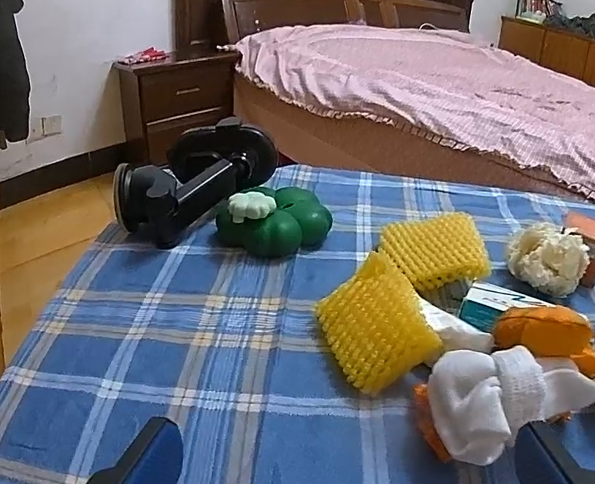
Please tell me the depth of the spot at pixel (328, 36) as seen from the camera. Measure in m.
1.86m
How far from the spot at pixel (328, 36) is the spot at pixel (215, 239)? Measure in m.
1.76m
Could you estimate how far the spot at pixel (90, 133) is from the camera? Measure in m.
1.84m
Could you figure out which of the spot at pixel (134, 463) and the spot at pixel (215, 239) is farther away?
The spot at pixel (215, 239)
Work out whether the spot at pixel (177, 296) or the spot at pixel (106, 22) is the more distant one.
The spot at pixel (106, 22)
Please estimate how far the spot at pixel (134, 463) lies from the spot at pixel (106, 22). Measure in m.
2.03m
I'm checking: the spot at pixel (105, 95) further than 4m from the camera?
No
